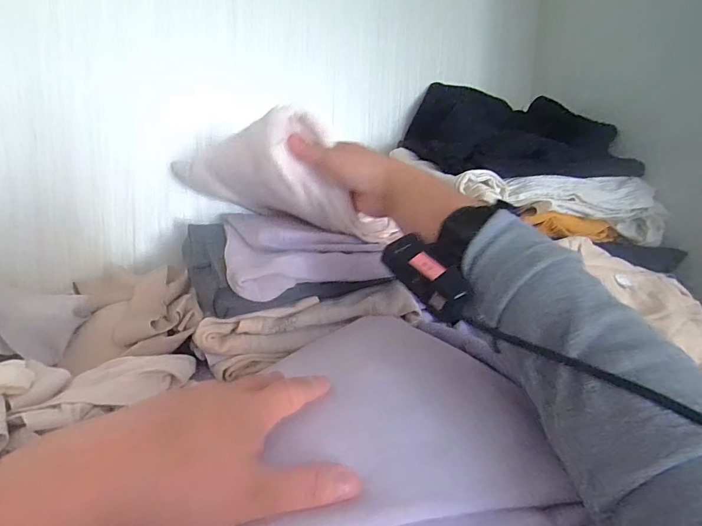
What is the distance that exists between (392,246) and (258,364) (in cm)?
18.9

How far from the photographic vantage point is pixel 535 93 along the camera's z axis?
75.1 centimetres

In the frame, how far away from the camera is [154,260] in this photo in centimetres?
55.6

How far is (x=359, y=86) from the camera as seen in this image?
2.110 ft

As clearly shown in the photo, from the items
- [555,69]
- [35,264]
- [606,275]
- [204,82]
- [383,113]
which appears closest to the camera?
[606,275]

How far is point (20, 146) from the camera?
0.482 m

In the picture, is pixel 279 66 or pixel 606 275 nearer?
pixel 606 275

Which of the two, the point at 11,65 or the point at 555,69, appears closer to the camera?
the point at 11,65

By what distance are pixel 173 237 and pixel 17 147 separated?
0.644 ft

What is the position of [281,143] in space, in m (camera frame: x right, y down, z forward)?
(-0.071, -0.121, 0.415)

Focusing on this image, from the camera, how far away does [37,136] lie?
19.19 inches

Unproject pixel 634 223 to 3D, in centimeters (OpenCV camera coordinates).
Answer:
(39.0, -5.4, 56.4)

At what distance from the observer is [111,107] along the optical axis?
51.3 cm

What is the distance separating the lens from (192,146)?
55.7cm

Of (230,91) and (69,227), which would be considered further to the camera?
(230,91)

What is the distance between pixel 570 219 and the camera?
1.723ft

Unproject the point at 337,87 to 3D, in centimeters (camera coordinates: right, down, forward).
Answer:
(-2.1, -26.9, 62.9)

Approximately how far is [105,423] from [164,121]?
1.574ft

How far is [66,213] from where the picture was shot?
0.509 meters

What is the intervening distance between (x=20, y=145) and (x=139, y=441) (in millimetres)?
490

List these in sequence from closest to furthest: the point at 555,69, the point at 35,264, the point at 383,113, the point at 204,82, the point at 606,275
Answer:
the point at 606,275 < the point at 35,264 < the point at 204,82 < the point at 383,113 < the point at 555,69

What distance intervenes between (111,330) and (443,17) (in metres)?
0.684

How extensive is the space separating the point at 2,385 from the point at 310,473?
0.853ft
